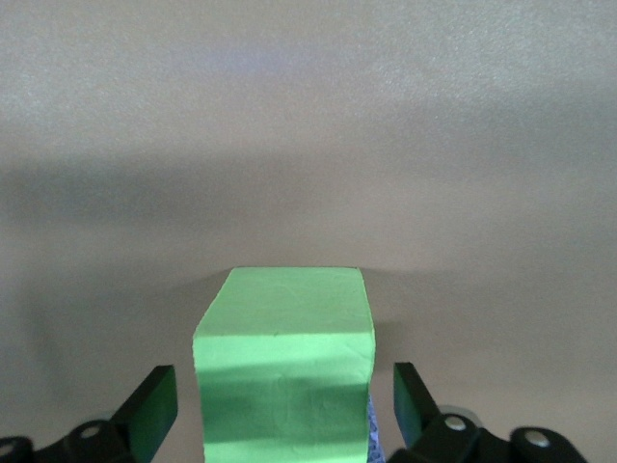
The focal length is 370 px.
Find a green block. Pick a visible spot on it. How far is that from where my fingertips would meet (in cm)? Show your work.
Where the fingertips would meet: pixel (286, 368), depth ≈ 16.4 cm
Green block: pixel (283, 341), depth ≈ 11.3 cm
Ahead = object depth − fingertip depth = 11.3 − 16.4 = -5.1 cm
Right of the fingertips ≈ 0.3 cm
Down from the fingertips ≈ -2.7 cm
Straight-line distance = √(ahead² + right² + down²) = √((-5.1)² + 0.3² + (-2.7)²) = 5.8 cm
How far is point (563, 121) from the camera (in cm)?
15.7
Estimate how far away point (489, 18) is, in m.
0.15
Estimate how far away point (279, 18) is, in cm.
14.7
